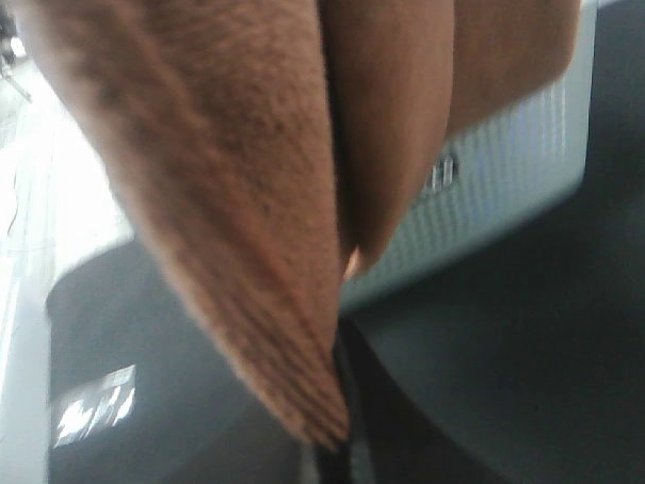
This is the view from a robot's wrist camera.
Operator: please estimate depth for the spot at 595,471
Answer in cm. Just the number.
Robot: 24.7
Operator: please estimate depth for the spot at 138,367
Answer in cm. Just the number.
Robot: 39.9
Operator: please estimate depth for the spot at 528,404
Answer in cm. Just the number.
Robot: 27.5
Operator: please estimate depth for the spot at 517,254
Answer in cm. Just the number.
Robot: 32.9
Operator: please estimate depth for the spot at 489,369
Answer in cm. Just the number.
Robot: 29.2
Operator: please estimate depth for the spot at 635,354
Answer in cm. Just the number.
Robot: 27.2
Operator: How far from the camera would you say the spot at 522,276 is? Answer in cm. Just the number.
Robot: 32.0
Operator: Estimate the distance that separates the spot at 138,367 and the spot at 517,254. Answer in cm. Just the number.
Robot: 27.8
